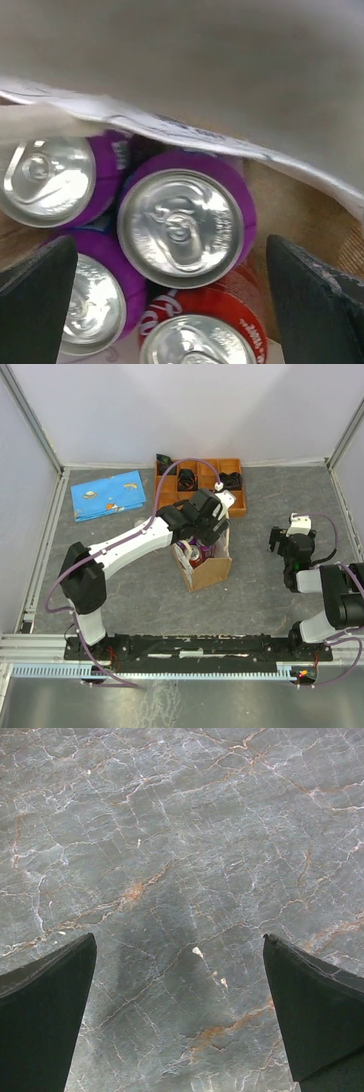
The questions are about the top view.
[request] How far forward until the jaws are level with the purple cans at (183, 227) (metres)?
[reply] 0.011 m.
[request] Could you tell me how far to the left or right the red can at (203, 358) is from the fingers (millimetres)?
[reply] Right 15 mm.
